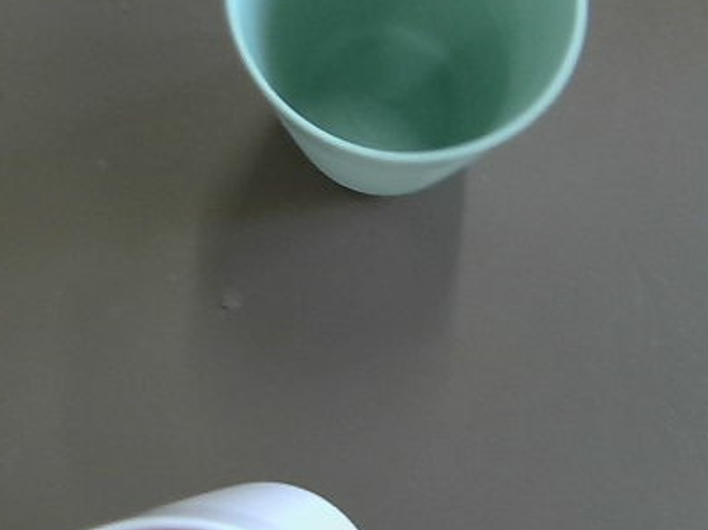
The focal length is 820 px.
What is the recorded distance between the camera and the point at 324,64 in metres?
0.249

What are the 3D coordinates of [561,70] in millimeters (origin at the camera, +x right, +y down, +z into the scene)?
(49, -46, 195)

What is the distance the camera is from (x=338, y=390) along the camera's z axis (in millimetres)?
249

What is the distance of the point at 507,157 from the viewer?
259 mm

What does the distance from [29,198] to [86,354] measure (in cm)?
5.3

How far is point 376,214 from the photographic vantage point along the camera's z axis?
256 millimetres

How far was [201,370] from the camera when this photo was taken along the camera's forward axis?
0.817 feet

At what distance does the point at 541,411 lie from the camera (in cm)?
25.0

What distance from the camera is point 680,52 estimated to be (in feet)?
0.867

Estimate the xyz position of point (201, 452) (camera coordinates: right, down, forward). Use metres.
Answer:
(-0.045, 0.056, 0.246)

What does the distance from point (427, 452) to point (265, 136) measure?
0.109 meters

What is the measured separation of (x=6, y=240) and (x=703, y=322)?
0.707 ft

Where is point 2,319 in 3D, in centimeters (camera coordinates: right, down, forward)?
(-10.8, 1.7, 25.0)

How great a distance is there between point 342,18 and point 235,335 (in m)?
0.099

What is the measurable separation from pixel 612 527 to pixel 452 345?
69mm

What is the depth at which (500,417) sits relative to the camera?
0.818 feet

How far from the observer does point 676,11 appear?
10.48 inches

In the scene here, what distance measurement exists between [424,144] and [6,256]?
13.5cm
